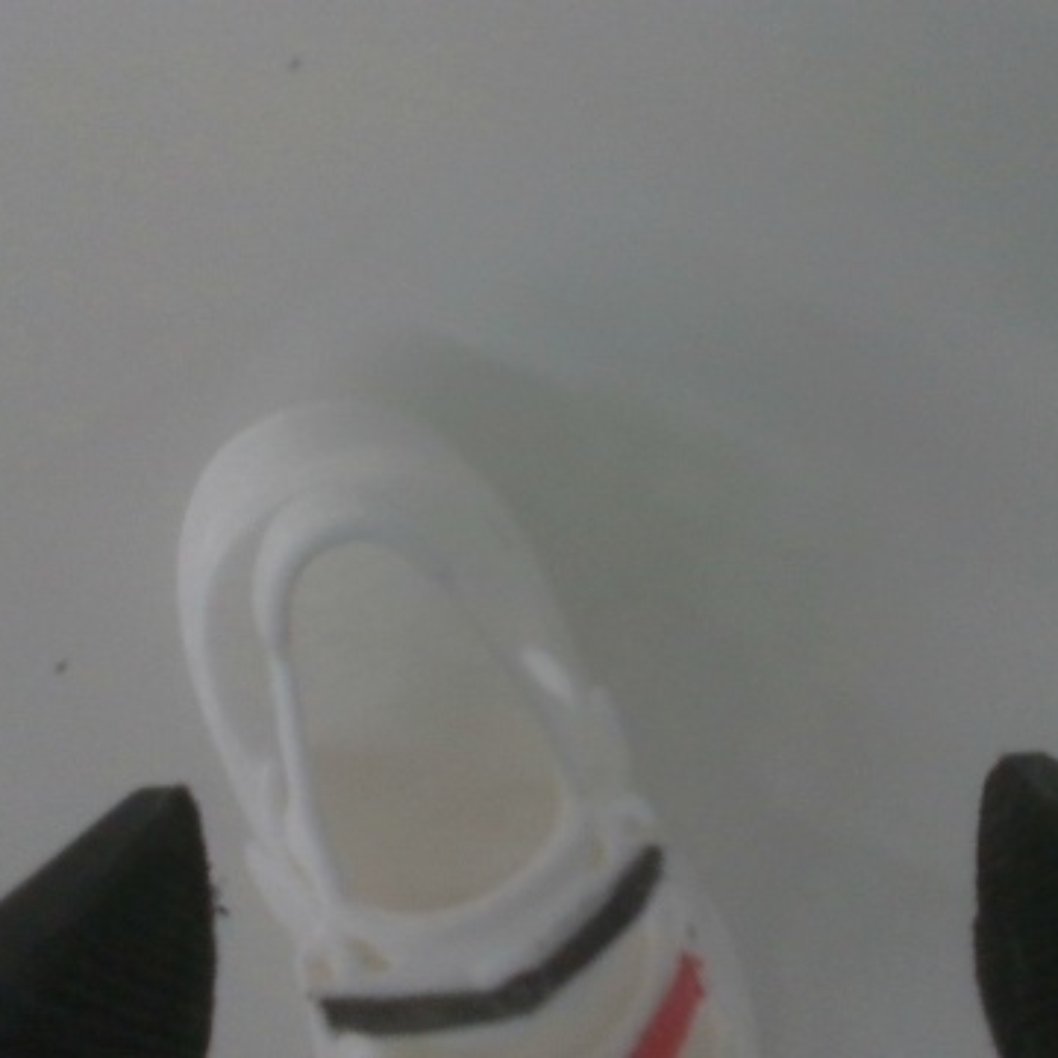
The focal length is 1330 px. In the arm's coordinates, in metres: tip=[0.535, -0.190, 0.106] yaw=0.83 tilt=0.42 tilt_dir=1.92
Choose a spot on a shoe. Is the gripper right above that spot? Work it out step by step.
Shoe: at (424, 768)
Where the gripper would land: (504, 728)
Error right in the picture ≈ -0.012 m
Error up in the picture ≈ -0.005 m
Picture right, in the arm's axes = (cos(yaw), sin(yaw)) = (cos(0.83), sin(0.83)) = (0.675, 0.738)
Picture up, in the arm's axes = (-sin(yaw), cos(yaw)) = (-0.738, 0.675)
Move = error right × picture right + error up × picture up = -0.012 × (0.675, 0.738) + (-0.005) × (-0.738, 0.675) = (-0.004, -0.012) m
Target = tip + move = (0.535, -0.190) + (-0.004, -0.012) = (0.531, -0.202) m
Length of the move = √((-0.004)² + (-0.012)²) = 0.013 m
Lined up (within 0.02 m)? 0.013 < 0.02, so yes
